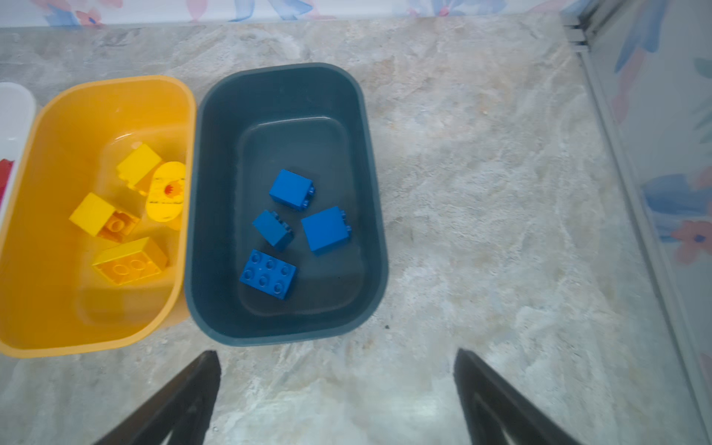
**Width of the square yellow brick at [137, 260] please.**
about 3.6 cm

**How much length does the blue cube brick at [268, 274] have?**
about 4.8 cm

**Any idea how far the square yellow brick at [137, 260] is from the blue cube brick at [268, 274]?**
about 12.6 cm

